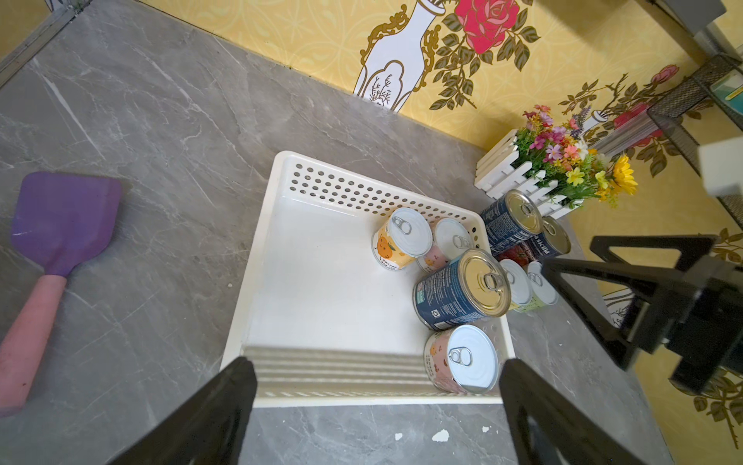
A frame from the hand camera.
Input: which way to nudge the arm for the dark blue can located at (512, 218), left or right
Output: right
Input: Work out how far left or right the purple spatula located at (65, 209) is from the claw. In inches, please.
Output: left by 12.4
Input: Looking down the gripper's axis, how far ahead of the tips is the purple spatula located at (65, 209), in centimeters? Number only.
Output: 18.2
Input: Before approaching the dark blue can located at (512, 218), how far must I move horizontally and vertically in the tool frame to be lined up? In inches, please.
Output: right by 9.3; down by 4.0
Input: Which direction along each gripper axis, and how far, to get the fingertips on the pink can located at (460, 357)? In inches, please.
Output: right by 4.4; down by 7.8; forward by 6.3
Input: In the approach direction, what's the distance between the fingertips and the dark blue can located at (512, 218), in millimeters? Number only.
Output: 335
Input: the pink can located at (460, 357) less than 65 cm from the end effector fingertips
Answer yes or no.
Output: Yes.
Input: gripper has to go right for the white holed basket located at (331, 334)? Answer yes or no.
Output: No.
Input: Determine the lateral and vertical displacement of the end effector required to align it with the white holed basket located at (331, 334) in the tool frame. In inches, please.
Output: left by 2.1; down by 7.1
